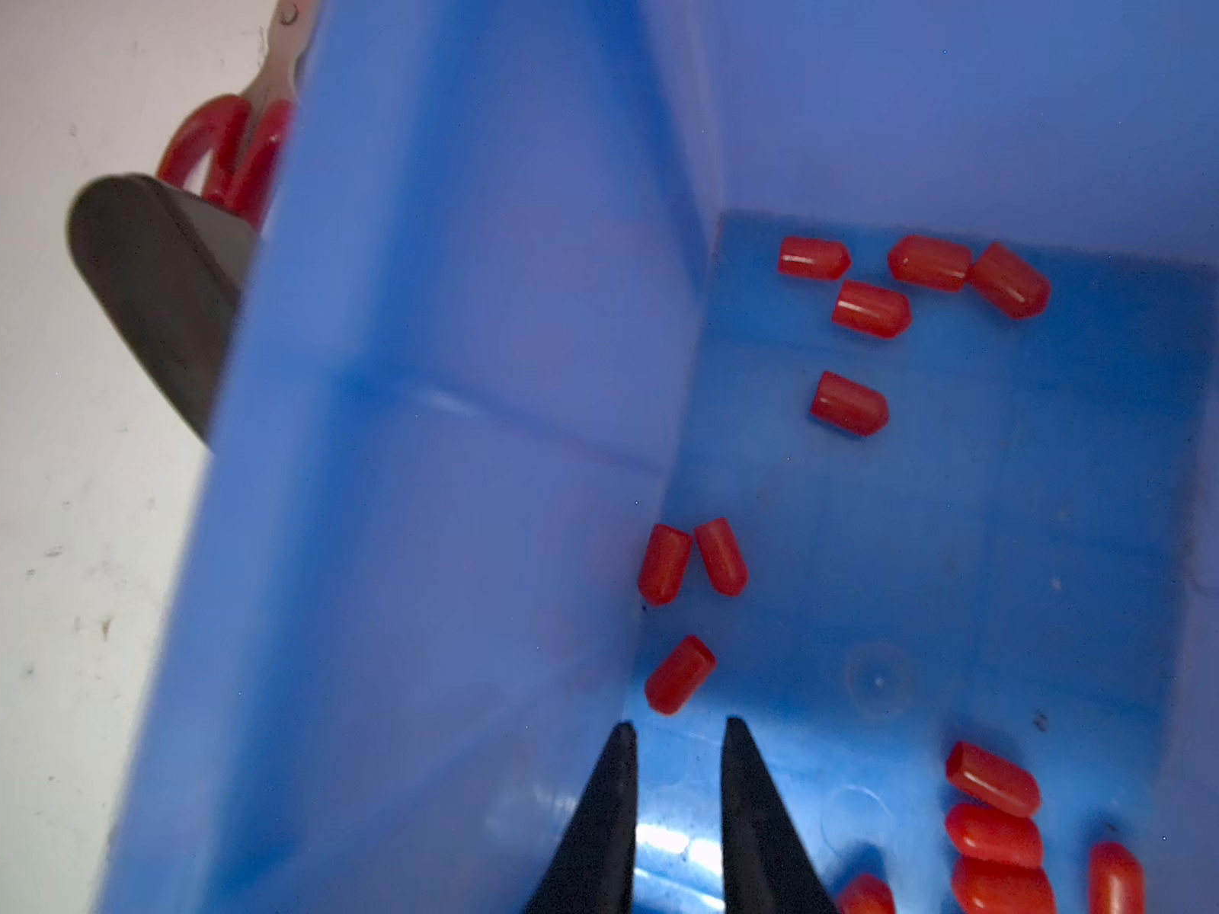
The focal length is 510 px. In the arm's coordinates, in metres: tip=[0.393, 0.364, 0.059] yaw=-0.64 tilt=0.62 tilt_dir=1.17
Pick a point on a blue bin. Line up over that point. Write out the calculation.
Blue bin: pixel (1111, 573)
Spot straight below the gripper: (713, 683)
Gap right in the picture ≈ 0.097 m
Gap up in the picture ≈ 0.029 m
Picture right, in the arm's axes = (cos(yaw), sin(yaw)) = (cos(-0.64), sin(-0.64)) = (0.802, -0.597)
Picture up, in the arm's axes = (-sin(yaw), cos(yaw)) = (0.597, 0.802)
Move = gap right × picture right + gap up × picture up = 0.097 × (0.802, -0.597) + 0.029 × (0.597, 0.802) = (0.095, -0.035) m
Target = tip + move = (0.393, 0.364) + (0.095, -0.035) = (0.488, 0.329) m
Length of the move = √(0.095² + (-0.035)²) = 0.101 m
Lined up to begin with (within 0.02 m)? 0.101 ≥ 0.02, so no
